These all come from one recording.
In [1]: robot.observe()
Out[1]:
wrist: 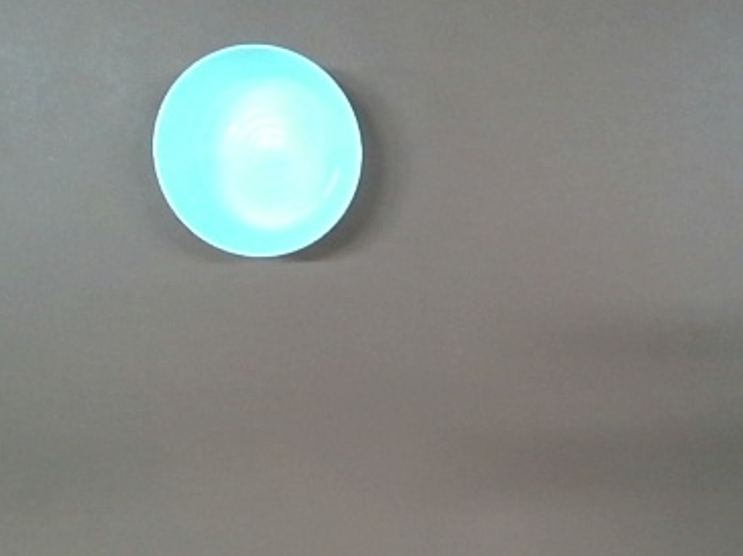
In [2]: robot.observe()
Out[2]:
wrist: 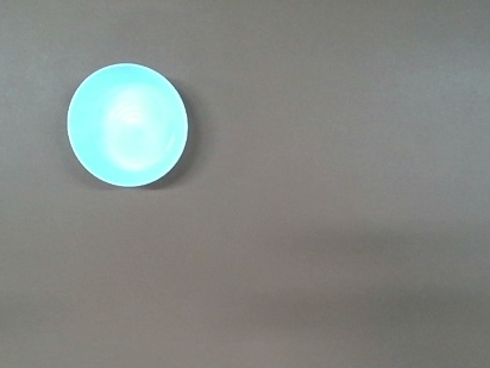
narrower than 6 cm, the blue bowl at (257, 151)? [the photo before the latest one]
no
